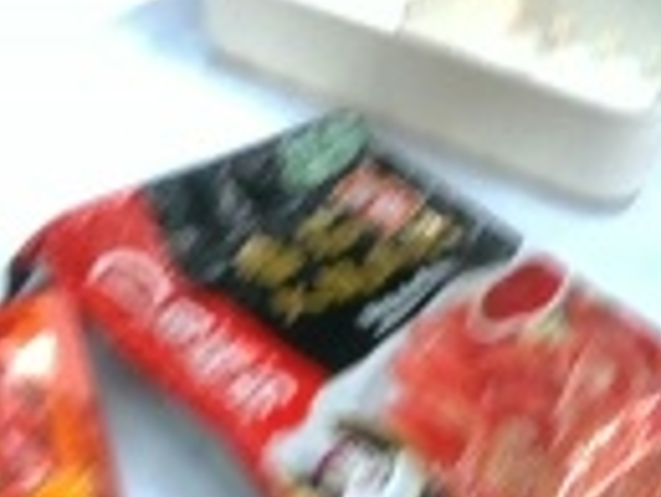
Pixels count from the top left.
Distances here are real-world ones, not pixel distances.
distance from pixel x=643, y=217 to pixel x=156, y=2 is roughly 26.7cm
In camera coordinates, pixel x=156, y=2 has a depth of 55.8cm.
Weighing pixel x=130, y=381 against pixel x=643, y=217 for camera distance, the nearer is pixel x=130, y=381.
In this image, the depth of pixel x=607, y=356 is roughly 32.1cm.
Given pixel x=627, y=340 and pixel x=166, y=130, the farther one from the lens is pixel x=166, y=130.
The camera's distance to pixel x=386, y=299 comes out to 35.9cm.
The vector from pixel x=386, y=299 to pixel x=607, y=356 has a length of 7.3cm.
